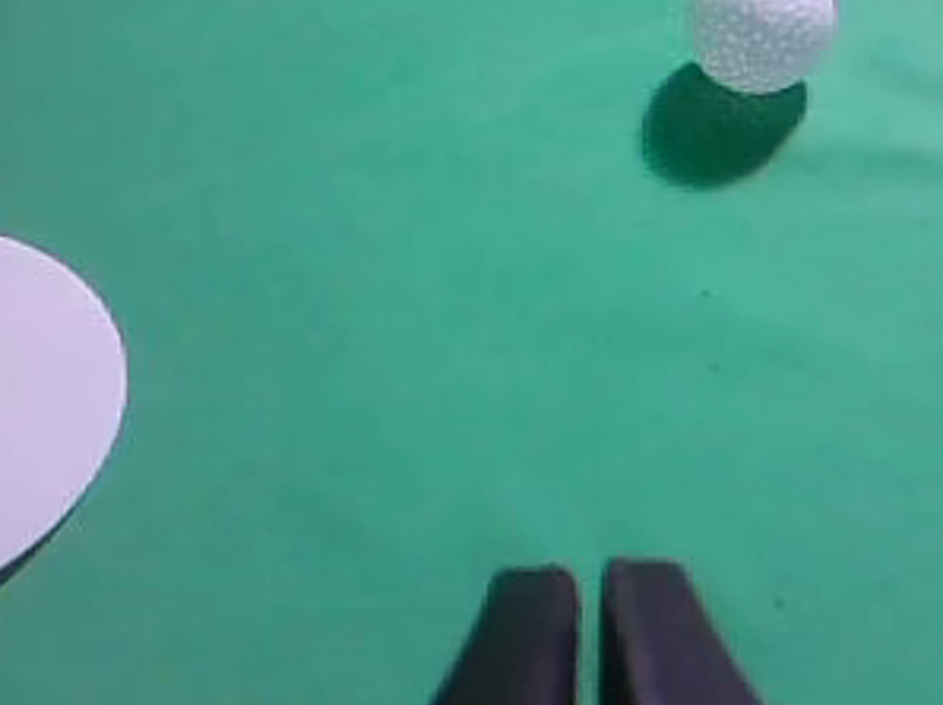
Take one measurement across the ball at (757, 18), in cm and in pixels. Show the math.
Physical size ≈ 3.7 cm
Edges: (691, 18), (836, 18)
Size in the image = 836 - 691 = 145 px
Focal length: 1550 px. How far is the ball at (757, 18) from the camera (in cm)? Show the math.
Depth = focal length · physical size / size in the image = 1550 · 3.7 / 145 = 39.6 cm
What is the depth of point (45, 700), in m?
0.319
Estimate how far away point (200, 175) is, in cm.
42.0
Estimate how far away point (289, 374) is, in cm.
37.1
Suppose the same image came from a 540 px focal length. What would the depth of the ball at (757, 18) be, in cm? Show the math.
Depth = focal length · physical size / size in the image = 540 · 3.7 / 145 = 13.8 cm
